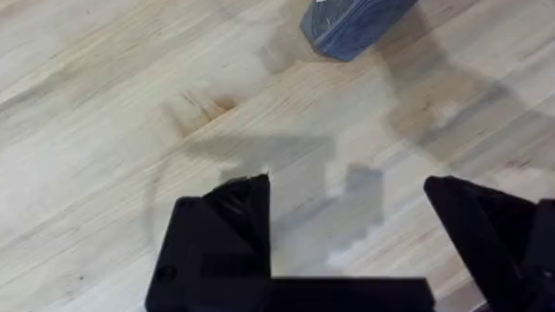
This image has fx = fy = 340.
**How much distance separates the camera from the spot at pixel (335, 193) (meters)? Digits only.**
0.406

**How far is the spot at pixel (456, 276) to the spot at pixel (322, 15) (meters)? Digits only.**
0.343

**Is the spot at pixel (376, 253) more than 0.3m from where the picture was taken?**
yep

**Can you tell how far the spot at pixel (318, 213) is from the camera (meters)? Digits only.**
0.403

**What depth does the camera see the spot at pixel (386, 24) at (meters)? Digits only.**
0.375

**Please verify whether the lens is less than 0.6m from the spot at pixel (322, 15).**
yep

**i need the depth for the spot at pixel (456, 276)
Measure in meters. Digits only.**
0.415

**Estimate the real-world distance between the spot at pixel (386, 24) and the spot at pixel (153, 36). Measure in meters. Digits only.**
0.263

